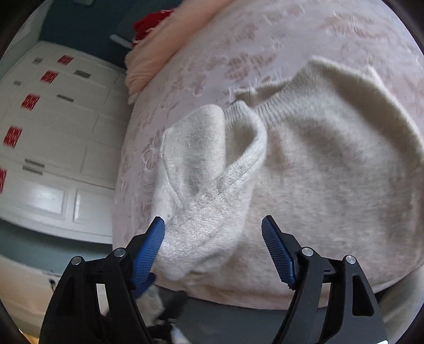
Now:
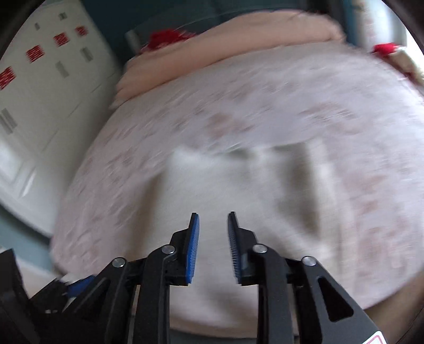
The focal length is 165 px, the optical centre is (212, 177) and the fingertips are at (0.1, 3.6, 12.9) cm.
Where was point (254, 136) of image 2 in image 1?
[281, 62]
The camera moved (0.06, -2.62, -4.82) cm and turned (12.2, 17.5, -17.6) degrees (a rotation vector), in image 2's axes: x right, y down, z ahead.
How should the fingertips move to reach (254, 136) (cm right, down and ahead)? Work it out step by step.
Match in image 1: (281, 62)
Lens distortion: too large to triangulate
Estimated depth ≈ 33.8 cm
Right of the camera ≈ 9.1 cm
Down from the camera ≈ -8.7 cm
From the fingertips = (right, down, depth) - fingertips = (9.1, -8.7, 33.8) - (0.1, 3.6, 12.9) = (9.0, -12.3, 20.9) cm
Would closing now pinch that exact spot? no
